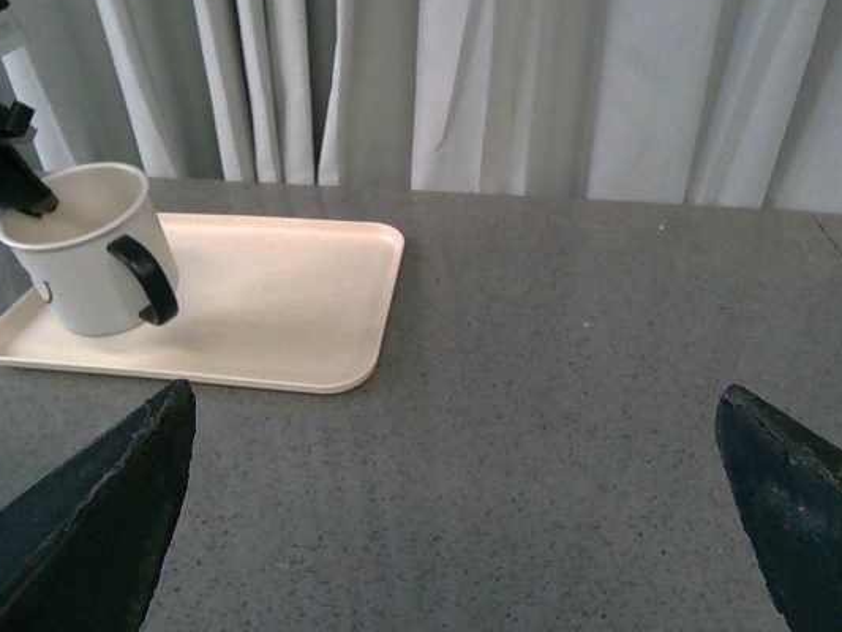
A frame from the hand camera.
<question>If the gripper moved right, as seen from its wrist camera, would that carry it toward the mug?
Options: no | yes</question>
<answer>no</answer>
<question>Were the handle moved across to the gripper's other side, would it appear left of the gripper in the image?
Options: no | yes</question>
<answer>no</answer>
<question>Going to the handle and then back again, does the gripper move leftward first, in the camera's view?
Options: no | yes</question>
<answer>yes</answer>
